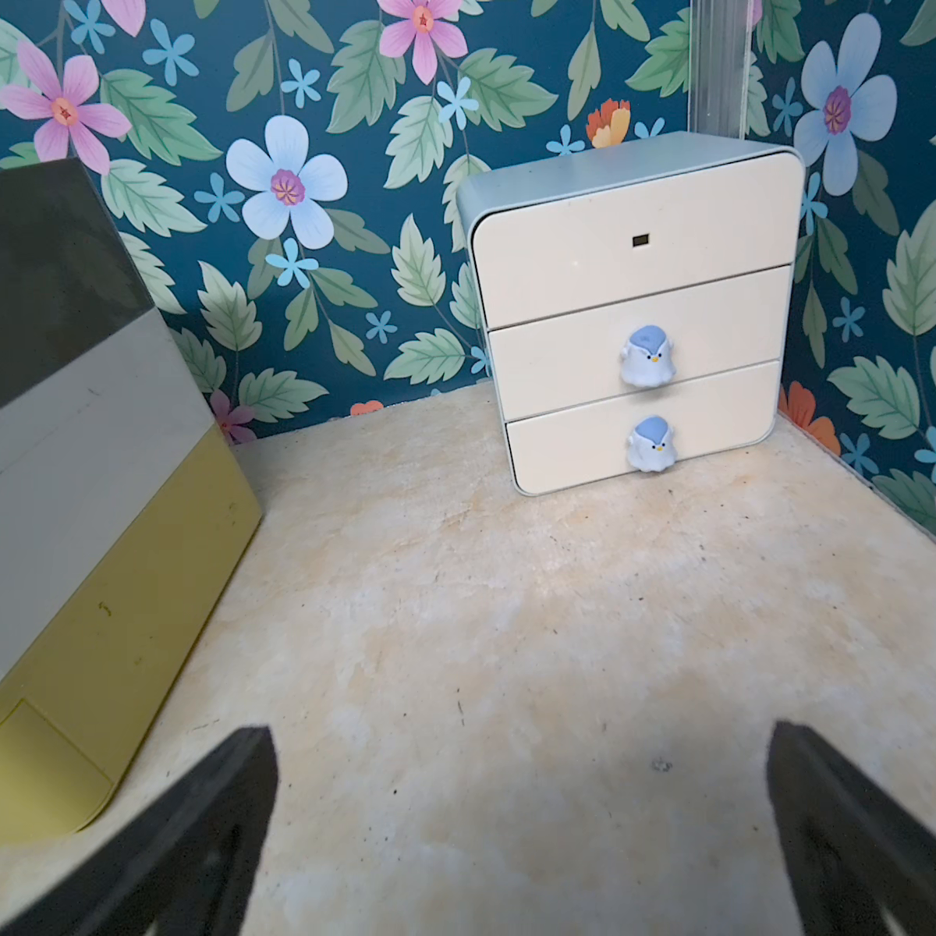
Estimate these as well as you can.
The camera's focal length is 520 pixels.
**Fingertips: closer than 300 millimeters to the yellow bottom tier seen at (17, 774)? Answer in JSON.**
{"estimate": true}

